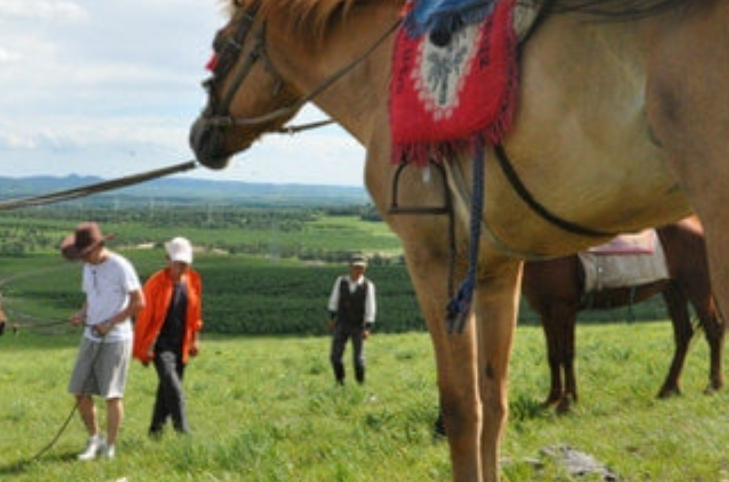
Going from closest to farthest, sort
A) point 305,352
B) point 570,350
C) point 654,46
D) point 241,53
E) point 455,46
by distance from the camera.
point 654,46 → point 455,46 → point 241,53 → point 570,350 → point 305,352

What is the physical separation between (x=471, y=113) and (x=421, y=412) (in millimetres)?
5447

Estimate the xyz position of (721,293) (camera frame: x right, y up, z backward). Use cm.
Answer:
(88, -12, -234)

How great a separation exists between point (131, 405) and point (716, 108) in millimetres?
12300

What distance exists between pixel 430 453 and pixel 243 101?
2826 mm

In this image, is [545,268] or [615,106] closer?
[615,106]

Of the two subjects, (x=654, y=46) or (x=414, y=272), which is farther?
(x=414, y=272)

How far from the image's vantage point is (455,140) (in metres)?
3.24

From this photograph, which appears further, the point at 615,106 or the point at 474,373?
the point at 474,373

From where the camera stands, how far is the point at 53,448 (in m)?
9.64

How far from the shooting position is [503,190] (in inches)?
125

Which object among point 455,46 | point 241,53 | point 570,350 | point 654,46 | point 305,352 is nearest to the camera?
point 654,46

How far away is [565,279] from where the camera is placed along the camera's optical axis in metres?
9.38

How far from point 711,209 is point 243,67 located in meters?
3.07

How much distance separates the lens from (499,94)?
9.81 ft

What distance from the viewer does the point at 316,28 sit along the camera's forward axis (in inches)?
172

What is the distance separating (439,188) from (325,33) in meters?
1.35

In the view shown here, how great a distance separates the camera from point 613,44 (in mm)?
2640

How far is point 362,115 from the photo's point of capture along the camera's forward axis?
4.20 metres

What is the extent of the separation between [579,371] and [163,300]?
4862mm

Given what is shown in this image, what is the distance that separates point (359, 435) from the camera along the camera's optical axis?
280 inches

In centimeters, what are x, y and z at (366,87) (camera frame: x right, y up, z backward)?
(1, 73, -413)

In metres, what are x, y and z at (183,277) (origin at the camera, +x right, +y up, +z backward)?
(-2.09, -0.43, -9.92)
